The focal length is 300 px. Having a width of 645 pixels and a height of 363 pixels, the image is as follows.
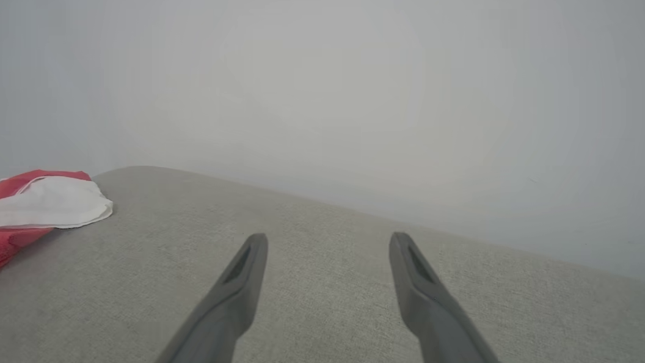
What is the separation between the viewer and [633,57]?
1.069 feet

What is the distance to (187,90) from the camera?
59.4 centimetres

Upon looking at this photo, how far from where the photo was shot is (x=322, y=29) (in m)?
0.440

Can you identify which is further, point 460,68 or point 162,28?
point 162,28

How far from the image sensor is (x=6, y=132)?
711mm

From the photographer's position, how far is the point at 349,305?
268 mm

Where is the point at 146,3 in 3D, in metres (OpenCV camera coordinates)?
(-0.313, -0.316, 0.531)

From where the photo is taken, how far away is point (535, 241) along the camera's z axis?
1.523ft

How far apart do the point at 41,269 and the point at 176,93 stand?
0.398 metres

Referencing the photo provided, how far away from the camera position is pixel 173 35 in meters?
0.544

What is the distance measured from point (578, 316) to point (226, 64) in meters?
0.578

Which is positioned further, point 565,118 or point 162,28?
point 162,28

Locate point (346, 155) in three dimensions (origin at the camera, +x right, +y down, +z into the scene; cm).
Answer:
(4.1, -4.5, 52.6)

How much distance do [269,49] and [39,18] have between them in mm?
610

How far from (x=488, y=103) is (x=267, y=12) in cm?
34.4

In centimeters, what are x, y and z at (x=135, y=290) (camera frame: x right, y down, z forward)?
(-18.5, 10.8, 29.1)

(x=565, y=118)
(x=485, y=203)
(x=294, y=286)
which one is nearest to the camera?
(x=294, y=286)

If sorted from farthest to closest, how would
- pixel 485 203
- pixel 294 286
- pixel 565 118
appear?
pixel 485 203, pixel 565 118, pixel 294 286

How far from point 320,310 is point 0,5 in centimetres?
93.5

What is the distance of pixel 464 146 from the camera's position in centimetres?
44.4

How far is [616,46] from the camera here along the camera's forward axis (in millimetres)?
328

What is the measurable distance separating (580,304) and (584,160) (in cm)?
21.5

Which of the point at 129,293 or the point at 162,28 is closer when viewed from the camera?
the point at 129,293
